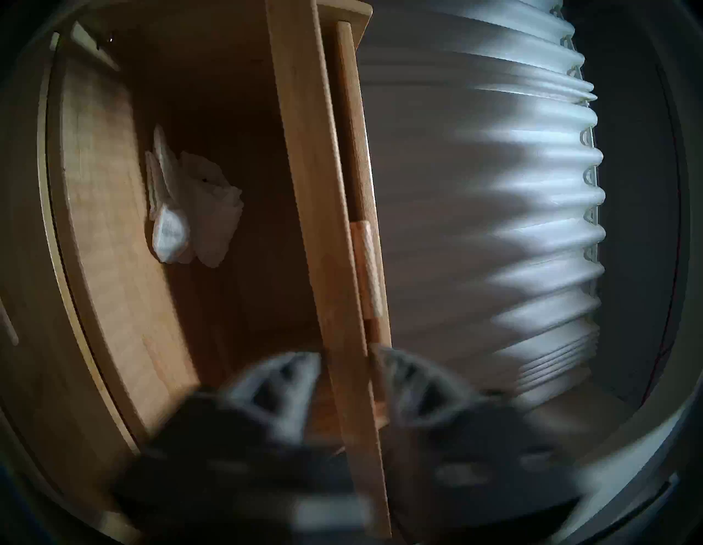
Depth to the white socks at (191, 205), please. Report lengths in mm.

About 288 mm

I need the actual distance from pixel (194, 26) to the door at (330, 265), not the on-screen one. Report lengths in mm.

About 226 mm

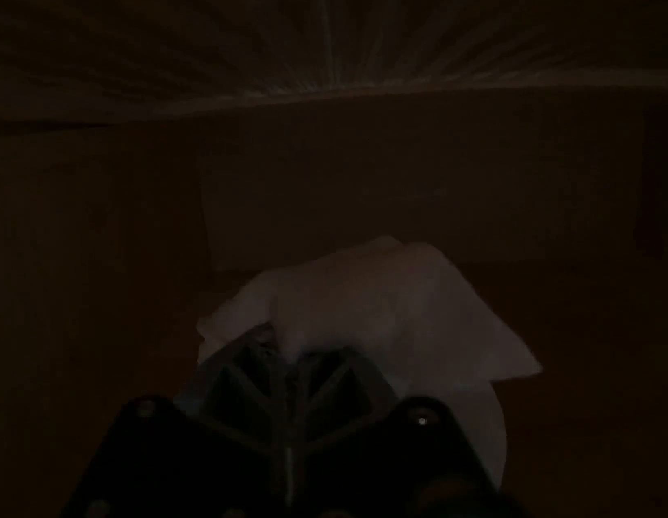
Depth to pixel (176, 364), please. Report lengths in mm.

About 222 mm

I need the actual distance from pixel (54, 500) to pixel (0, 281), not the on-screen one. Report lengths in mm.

About 89 mm

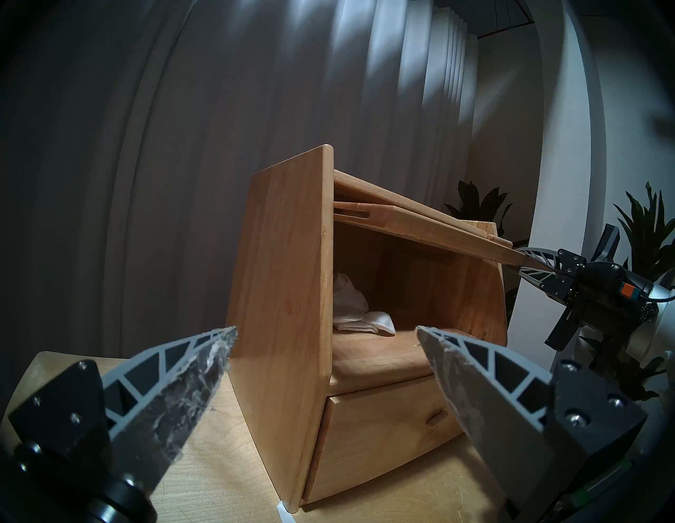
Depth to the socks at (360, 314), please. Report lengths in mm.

About 400 mm

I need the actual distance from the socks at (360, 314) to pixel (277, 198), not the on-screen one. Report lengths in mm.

About 215 mm

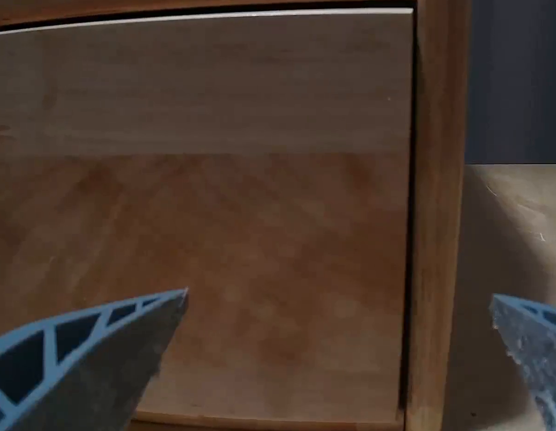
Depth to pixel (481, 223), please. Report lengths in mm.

About 330 mm

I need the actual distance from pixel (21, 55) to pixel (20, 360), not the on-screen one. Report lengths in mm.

About 90 mm

